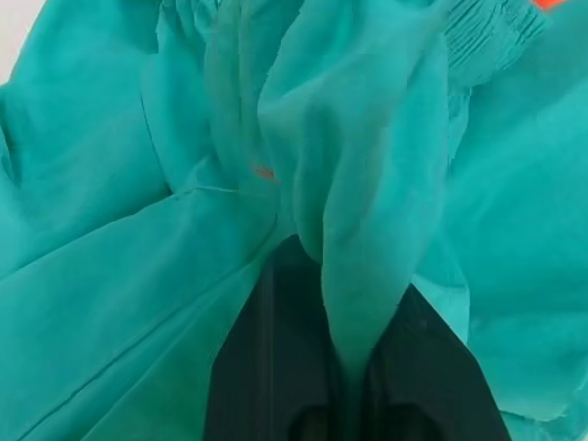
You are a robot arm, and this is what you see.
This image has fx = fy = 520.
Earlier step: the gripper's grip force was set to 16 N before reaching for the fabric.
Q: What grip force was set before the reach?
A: 16 N
Q: Could you tell me how far apart the cloth located at (355, 214) and pixel (70, 79) really are, in centimetres?
A: The cloth located at (355, 214) and pixel (70, 79) sit about 12.0 centimeters from each other.
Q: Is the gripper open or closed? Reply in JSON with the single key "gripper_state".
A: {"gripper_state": "closed"}
Q: What's the depth to the cloth located at (355, 214), in centimetres?
A: The cloth located at (355, 214) is at a depth of 6.0 centimeters.
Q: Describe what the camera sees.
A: A teal garment or piece of fabric with seams and gathered parts fills most of the view. Two dark gripper fingers reach in from the bottom, with a fold of the fabric bunched up between and over them. A pale surface shows at the top left corner, and a bit of orange shows at the top right.
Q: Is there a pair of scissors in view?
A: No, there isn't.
